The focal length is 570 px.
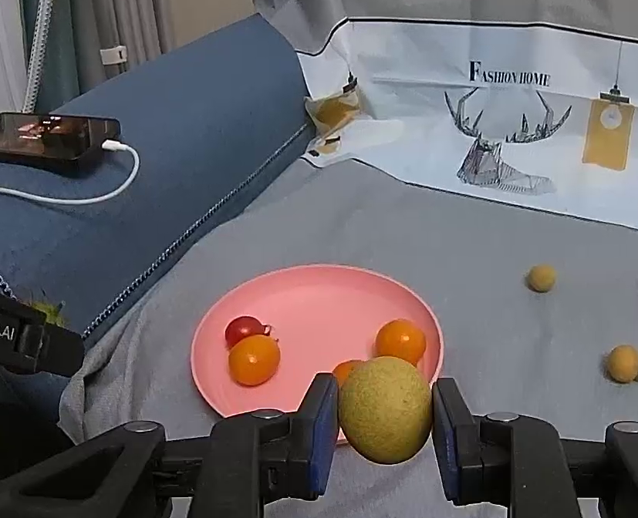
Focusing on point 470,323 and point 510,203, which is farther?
point 510,203

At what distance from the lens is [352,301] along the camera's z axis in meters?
0.509

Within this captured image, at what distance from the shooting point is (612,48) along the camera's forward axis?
650 millimetres

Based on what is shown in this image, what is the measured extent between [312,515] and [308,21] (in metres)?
0.664

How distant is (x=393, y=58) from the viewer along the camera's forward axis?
0.784 m

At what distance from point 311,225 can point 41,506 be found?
21.99 inches

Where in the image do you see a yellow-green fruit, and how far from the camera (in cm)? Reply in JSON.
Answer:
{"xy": [383, 408], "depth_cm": 12.5}

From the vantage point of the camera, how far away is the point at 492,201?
650 mm

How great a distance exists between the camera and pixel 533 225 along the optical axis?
0.602 m

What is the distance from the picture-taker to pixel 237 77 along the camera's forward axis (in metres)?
0.663

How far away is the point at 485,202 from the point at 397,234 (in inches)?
4.80

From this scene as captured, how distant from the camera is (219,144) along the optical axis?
60.5 centimetres

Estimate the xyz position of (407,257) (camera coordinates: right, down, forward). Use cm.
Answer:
(8.9, -0.2, 57.7)

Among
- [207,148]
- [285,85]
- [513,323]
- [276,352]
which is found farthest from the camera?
[285,85]

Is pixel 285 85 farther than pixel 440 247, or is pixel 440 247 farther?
pixel 285 85

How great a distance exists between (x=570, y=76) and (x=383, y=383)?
0.692m

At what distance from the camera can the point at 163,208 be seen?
0.531 m

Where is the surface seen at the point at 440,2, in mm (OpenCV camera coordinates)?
(160, -353, 727)
